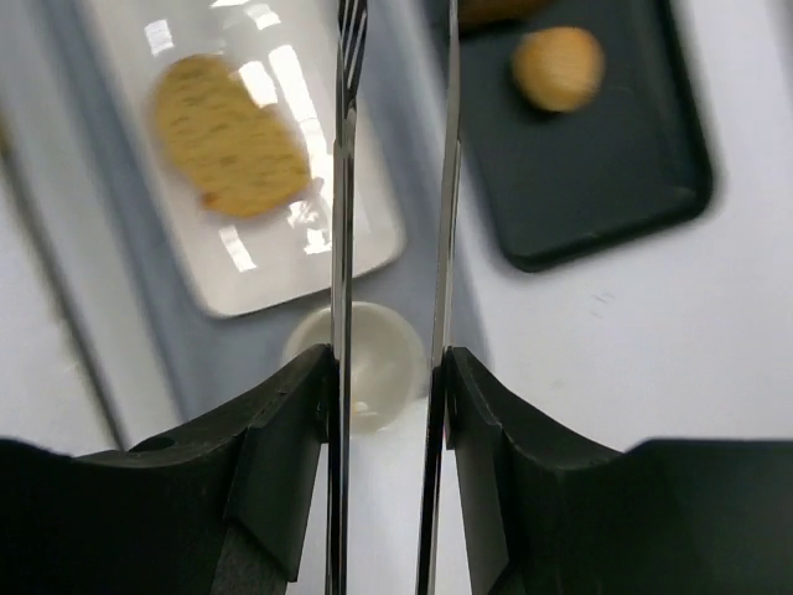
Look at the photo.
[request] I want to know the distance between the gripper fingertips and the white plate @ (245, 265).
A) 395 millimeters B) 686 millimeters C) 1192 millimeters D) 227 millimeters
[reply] D
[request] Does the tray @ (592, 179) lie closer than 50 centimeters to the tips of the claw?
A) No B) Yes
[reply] B
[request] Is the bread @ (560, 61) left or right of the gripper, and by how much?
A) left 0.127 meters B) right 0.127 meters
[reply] B
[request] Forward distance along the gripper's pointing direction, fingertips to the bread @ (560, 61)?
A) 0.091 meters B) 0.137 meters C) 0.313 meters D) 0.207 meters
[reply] C
